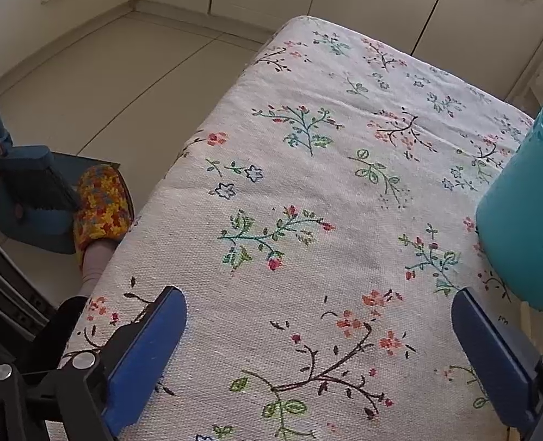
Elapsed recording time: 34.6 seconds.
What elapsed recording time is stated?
The stated elapsed recording time is 34.6 seconds.
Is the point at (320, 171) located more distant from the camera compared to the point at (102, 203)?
no
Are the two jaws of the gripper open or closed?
Open, with nothing between them
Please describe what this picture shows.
The picture shows a gripper with two blue-padded fingers held over a surface covered with pale floral fabric, with a tiled floor beyond it.
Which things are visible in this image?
A flowered cloth, a turquoise object, an orange patterned item, two gripper fingers and a tiled floor are visible.
